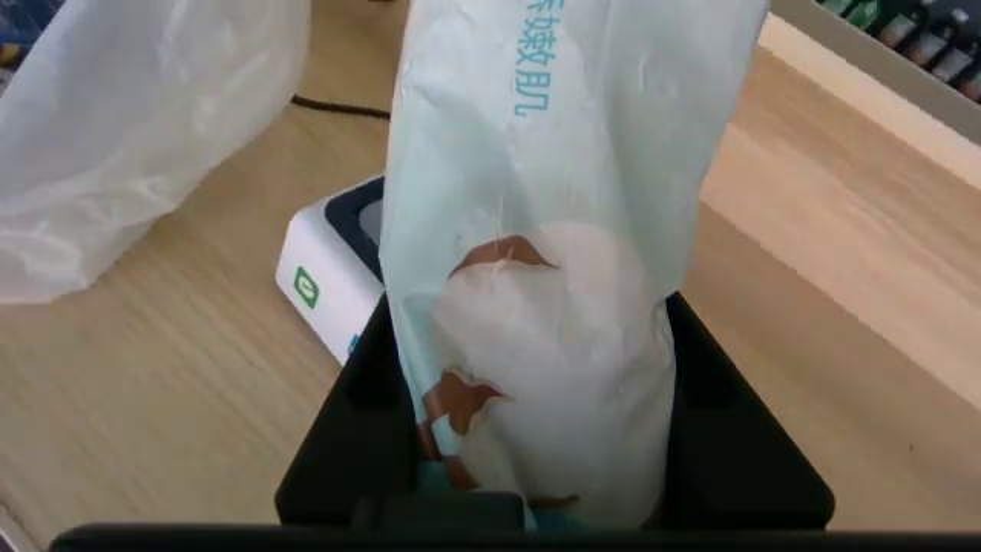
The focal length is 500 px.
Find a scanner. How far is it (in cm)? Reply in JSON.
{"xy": [331, 262], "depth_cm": 23.6}
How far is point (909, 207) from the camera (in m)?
0.40
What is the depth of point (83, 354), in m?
0.23
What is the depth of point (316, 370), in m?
0.26
